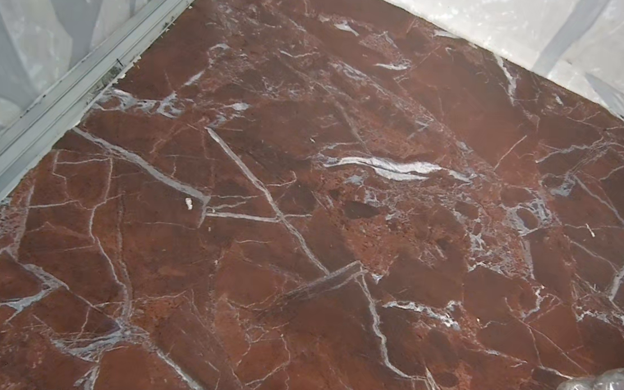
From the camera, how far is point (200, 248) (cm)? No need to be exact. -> Estimated at 25 cm.
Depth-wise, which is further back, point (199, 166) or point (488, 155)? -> Point (488, 155) is farther.
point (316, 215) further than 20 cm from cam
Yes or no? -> Yes.
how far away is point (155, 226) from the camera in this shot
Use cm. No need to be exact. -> The camera is 26 cm from point (155, 226).
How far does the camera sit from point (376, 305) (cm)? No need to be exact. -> That's 25 cm.
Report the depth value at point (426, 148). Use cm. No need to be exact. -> That's 32 cm.
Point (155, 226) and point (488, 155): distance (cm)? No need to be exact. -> I get 27 cm.
